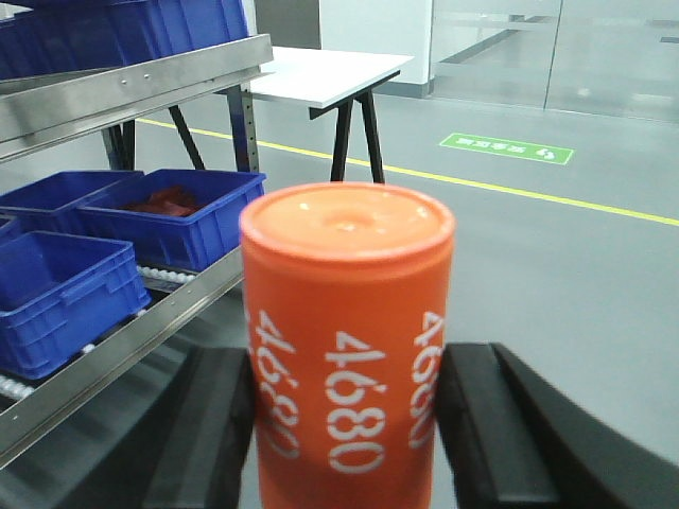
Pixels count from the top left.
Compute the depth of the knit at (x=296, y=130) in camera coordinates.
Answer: not found
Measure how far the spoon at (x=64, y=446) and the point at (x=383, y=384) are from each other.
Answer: not in this picture
